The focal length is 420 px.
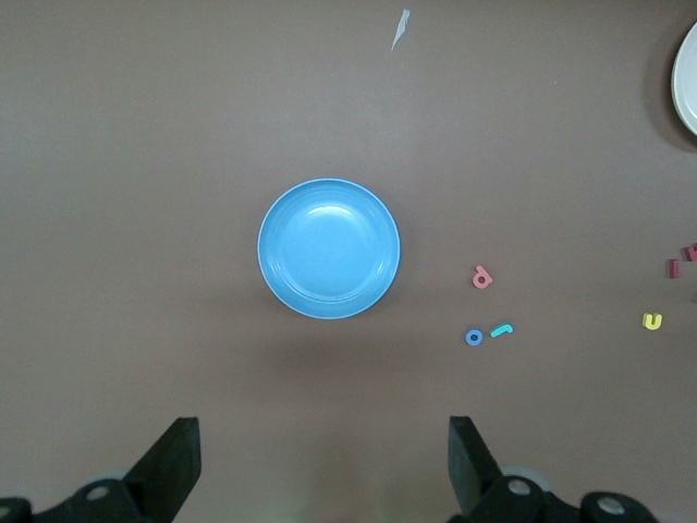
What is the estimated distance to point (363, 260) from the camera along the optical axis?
611 mm

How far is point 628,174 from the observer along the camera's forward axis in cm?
60.1

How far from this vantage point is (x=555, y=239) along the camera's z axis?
0.61 m

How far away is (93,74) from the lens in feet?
1.88

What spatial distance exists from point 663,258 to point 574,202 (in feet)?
0.54

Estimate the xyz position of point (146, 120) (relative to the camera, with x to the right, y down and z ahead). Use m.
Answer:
(-0.286, -0.203, 0.584)

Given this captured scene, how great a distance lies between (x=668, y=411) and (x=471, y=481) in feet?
2.40

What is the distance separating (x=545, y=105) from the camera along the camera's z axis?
23.04 inches

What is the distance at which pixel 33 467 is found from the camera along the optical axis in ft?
2.18

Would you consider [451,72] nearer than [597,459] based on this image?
Yes

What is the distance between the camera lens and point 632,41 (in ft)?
1.88

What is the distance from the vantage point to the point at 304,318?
630 millimetres

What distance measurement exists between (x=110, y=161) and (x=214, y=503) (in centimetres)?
55.2

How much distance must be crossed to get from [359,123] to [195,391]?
470mm

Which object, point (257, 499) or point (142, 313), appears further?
point (257, 499)

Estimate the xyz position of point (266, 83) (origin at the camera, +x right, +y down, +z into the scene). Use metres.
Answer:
(-0.118, -0.251, 0.578)

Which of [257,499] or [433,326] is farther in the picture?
[257,499]

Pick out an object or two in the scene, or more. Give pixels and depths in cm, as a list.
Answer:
- blue plate [328,247]: 60.9 cm
